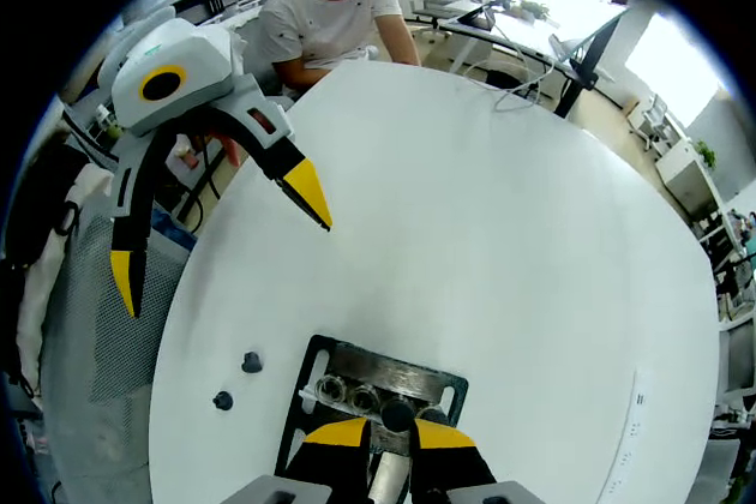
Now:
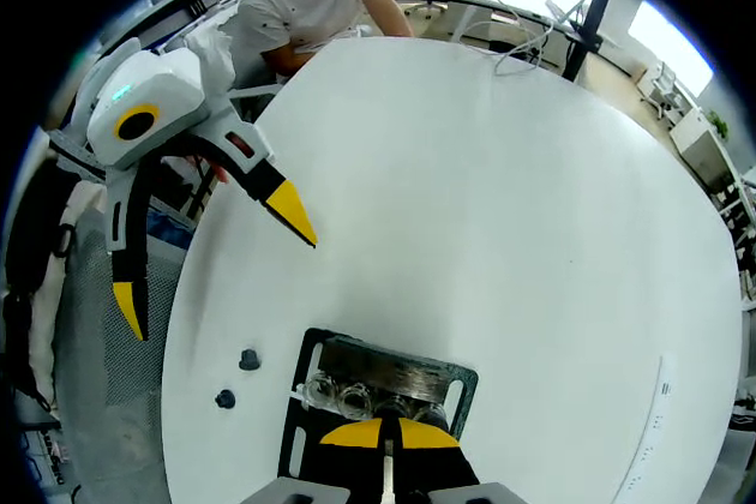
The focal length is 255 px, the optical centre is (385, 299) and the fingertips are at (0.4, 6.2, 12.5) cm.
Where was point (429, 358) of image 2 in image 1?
[425, 365]
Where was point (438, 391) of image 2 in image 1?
[436, 392]
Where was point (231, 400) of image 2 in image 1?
[228, 402]
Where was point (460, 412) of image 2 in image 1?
[452, 414]
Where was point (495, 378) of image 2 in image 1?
[483, 384]
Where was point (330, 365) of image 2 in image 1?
[340, 367]
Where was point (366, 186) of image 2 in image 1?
[371, 201]
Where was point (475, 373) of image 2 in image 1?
[466, 381]
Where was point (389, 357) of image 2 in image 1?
[392, 361]
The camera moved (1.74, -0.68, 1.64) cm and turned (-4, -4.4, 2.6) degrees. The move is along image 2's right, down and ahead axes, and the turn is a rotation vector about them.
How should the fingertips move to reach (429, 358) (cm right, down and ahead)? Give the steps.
In image 1: (425, 365)
Lens distortion: small
Corrected for the turn = (425, 365) rotated by (4, 4.4, -2.6) degrees = (447, 345)
Shift in x = 447 - 429 = 18 px
Pixels from centre = 447 - 385 = 62 px
Depth = (focal length × move right - pixels from centre × move ahead) / shift = (255 × 1.74 - 62 × 1.64) / 18 = (443.7 - 101.68) / 18 = 342.02 / 18 = 19.0 cm
Right of the camera ≈ 3.4 cm
Down from the camera ≈ 4.5 cm
From the fingertips = (right, down, depth) - fingertips = (3.4, 4.5, 19.0) - (0.4, 6.2, 12.5) = (3.0, -1.7, 6.5) cm
Is that point where the fingertips would close? no
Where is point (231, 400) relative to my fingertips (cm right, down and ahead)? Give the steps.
In image 1: (228, 402)
Lens distortion: too large to triangulate
Estimated depth ≈ 18.9 cm
Right of the camera ≈ -14.0 cm
Down from the camera ≈ 9.2 cm
From the fingertips = (right, down, depth) - fingertips = (-14.0, 9.2, 18.9) - (0.4, 6.2, 12.5) = (-14.4, 3.0, 6.4) cm
Is that point where the fingertips would close? no
